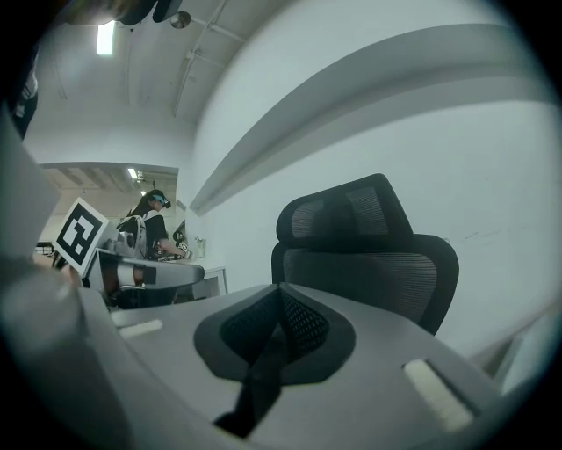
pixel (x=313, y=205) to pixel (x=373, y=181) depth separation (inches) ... 5.8
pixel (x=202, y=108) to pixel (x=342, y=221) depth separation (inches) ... 50.9
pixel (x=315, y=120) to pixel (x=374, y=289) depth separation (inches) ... 7.0
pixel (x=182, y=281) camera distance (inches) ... 4.9
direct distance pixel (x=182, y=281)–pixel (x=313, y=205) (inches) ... 14.6
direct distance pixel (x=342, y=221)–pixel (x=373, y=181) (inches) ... 4.9
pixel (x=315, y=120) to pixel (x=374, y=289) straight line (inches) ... 23.9
